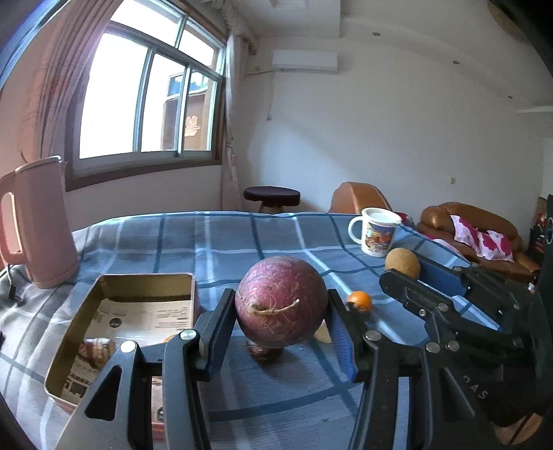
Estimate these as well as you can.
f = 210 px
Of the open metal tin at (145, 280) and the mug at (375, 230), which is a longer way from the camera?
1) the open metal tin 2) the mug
2
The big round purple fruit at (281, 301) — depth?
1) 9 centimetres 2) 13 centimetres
1
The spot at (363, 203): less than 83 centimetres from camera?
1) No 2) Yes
1
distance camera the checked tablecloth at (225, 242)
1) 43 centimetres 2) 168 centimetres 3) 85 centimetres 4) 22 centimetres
1
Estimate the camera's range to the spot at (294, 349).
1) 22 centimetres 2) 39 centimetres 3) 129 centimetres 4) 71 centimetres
1
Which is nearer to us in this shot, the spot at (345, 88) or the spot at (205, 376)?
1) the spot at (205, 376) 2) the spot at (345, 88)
1
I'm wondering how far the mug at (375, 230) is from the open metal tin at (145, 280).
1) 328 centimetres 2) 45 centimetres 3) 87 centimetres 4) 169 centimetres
2
